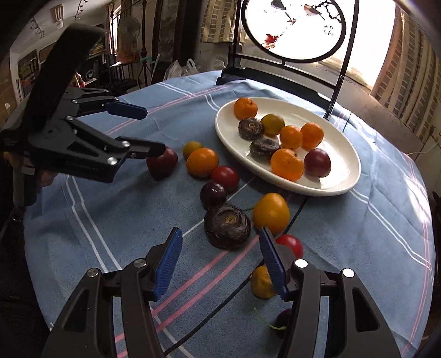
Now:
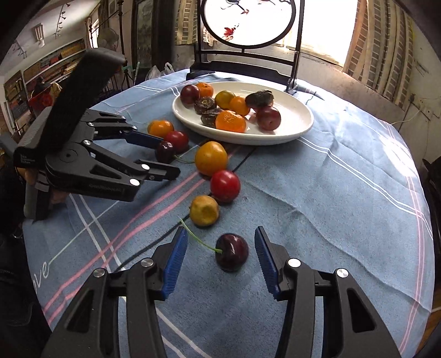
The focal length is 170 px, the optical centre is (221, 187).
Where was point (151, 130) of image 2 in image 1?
[191, 159]
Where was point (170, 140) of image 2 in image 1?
[219, 181]
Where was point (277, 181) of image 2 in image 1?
[329, 242]
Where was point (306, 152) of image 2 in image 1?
[351, 203]
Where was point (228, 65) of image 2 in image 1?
[264, 75]
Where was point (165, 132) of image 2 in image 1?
[211, 167]
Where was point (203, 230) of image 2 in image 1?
[261, 300]
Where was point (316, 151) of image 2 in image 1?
[359, 200]
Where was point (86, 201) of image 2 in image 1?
[109, 247]
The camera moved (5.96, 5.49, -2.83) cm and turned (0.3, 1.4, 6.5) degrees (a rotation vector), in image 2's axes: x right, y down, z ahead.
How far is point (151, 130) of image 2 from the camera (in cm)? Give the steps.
Same point in image 1: (191, 159)
Lens distortion: too large to triangulate
Estimated depth ≈ 22.1 cm
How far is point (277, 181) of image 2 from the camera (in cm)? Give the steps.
Same point in image 1: (329, 242)
Lens distortion: too large to triangulate
Estimated depth ≈ 18.5 cm
